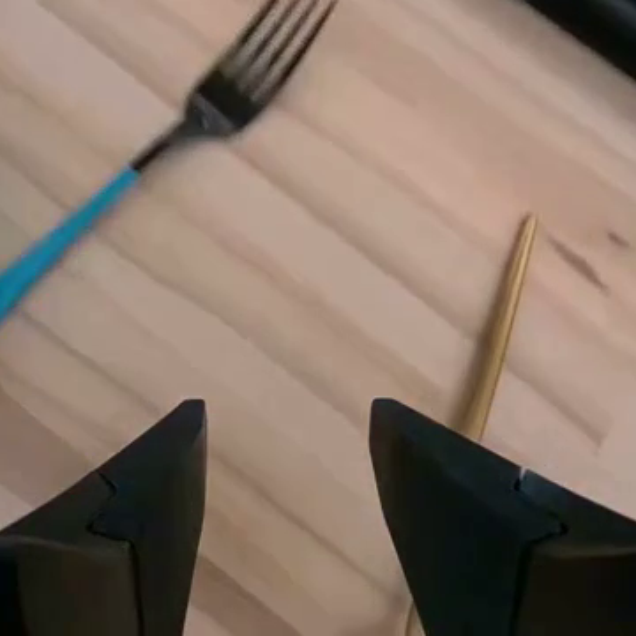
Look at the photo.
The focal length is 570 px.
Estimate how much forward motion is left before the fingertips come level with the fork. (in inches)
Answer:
~5.3 inches
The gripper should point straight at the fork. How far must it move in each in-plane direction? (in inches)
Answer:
0.6 inches to the left; 2.4 inches up
